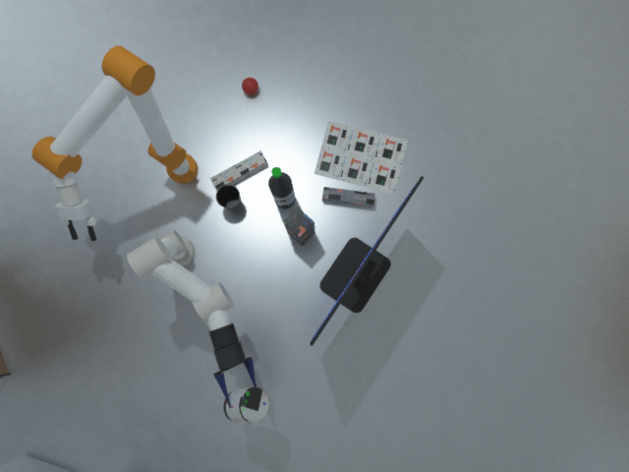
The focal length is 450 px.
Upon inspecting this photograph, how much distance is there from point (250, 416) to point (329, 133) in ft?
3.241

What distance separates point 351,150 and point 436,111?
34.8 centimetres

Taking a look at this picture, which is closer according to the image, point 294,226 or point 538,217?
point 294,226

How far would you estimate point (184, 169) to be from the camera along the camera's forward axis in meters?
1.536

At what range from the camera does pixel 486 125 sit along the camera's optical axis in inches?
63.57

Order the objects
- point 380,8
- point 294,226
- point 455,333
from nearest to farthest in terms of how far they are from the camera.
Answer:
point 294,226
point 455,333
point 380,8

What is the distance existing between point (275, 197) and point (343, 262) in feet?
1.062

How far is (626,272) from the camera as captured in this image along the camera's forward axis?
1.513 m

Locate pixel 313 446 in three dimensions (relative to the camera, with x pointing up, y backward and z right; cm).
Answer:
(-67.7, -143.1, -0.5)

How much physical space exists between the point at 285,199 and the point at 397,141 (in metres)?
0.481

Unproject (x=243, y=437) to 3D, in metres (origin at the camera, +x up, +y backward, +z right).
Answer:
(-0.650, -1.440, -0.230)

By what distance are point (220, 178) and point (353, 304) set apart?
2.073ft

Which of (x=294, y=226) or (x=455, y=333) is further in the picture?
(x=455, y=333)

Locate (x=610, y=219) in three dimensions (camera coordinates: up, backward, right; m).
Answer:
(0.056, -1.546, 1.029)

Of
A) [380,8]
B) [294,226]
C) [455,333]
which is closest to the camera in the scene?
[294,226]

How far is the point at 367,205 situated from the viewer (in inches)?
60.56

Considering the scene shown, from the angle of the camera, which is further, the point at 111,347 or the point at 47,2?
the point at 47,2

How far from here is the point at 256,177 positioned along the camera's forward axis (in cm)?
159.4

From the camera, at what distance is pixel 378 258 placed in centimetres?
152.5

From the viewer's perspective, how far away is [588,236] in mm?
1537

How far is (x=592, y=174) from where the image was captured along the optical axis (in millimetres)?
1576

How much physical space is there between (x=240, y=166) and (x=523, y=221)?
3.301ft

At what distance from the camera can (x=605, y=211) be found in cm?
155.1
